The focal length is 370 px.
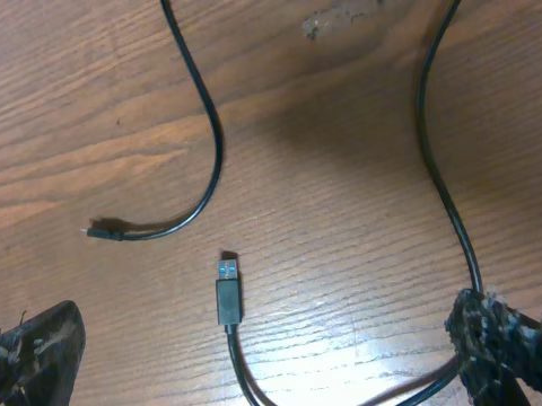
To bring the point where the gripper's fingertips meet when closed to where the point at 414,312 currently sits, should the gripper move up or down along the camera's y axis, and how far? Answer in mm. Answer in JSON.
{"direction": "down", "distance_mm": 28}

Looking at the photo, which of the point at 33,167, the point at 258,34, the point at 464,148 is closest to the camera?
the point at 464,148

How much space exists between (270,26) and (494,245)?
0.609 ft

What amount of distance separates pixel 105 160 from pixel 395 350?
224mm

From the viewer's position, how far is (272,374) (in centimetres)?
22.4

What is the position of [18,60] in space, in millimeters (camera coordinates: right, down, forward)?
(-196, -111, 274)

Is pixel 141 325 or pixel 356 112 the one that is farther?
pixel 141 325

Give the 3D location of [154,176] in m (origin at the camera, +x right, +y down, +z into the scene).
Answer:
(-0.079, -0.018, 0.246)

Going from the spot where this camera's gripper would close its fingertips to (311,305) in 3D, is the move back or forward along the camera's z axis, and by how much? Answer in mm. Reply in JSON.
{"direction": "forward", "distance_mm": 127}

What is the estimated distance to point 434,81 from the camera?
213 millimetres

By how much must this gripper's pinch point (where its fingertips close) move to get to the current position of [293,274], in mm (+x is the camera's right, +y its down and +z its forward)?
(17, 9, 130)

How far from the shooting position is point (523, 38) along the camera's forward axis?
20.5cm

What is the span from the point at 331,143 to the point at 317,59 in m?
0.054

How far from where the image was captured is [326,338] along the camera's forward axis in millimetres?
219

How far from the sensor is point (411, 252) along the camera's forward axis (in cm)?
21.2

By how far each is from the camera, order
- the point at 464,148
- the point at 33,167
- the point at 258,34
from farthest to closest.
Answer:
1. the point at 33,167
2. the point at 258,34
3. the point at 464,148

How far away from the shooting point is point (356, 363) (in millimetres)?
215

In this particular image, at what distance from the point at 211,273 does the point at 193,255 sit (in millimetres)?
17

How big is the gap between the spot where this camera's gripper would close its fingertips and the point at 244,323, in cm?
14.1

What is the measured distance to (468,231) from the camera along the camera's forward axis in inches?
8.13

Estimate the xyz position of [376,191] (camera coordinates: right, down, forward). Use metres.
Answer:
(0.062, -0.007, 0.217)

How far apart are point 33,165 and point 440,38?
289 millimetres

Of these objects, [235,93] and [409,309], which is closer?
[409,309]

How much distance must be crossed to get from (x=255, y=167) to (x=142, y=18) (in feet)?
0.447

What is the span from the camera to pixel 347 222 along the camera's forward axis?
22.0 centimetres

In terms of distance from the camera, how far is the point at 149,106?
249 mm

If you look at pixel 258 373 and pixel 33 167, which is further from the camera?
pixel 33 167
